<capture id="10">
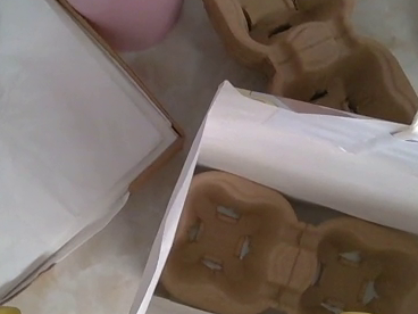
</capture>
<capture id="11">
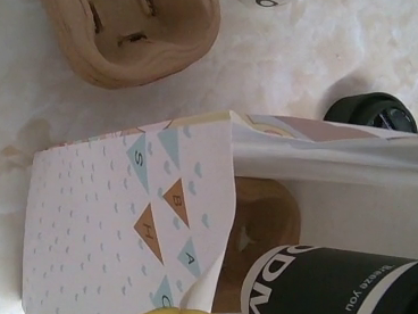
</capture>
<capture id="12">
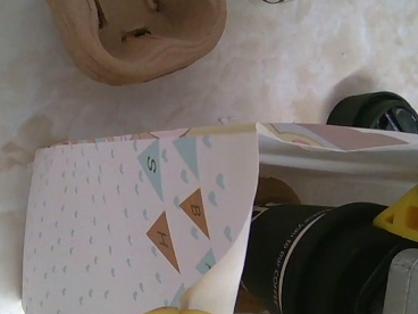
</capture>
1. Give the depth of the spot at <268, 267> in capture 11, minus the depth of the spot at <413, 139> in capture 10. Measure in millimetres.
95 millimetres.
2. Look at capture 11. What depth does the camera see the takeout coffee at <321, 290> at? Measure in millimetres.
193 millimetres.
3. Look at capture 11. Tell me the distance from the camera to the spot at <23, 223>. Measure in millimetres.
313 millimetres.
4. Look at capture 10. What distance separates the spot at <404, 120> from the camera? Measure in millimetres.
347 millimetres.
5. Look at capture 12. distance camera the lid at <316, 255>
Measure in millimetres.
214 millimetres.
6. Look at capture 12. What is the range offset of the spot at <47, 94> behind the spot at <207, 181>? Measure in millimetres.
214 millimetres.
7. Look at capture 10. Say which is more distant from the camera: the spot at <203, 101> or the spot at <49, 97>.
The spot at <203, 101>.
